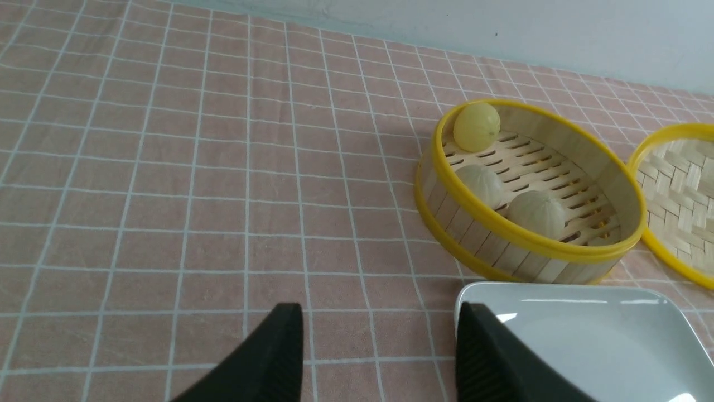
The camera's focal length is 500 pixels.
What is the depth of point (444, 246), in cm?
46.8
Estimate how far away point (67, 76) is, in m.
0.487
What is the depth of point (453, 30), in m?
0.774
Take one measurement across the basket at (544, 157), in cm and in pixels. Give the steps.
Actual size ≈ 19.9 cm
Opposite edges: (427, 151), (630, 248)
Apparent size = sqrt((630 - 427)^2 + (248 - 151)^2) = 225 px
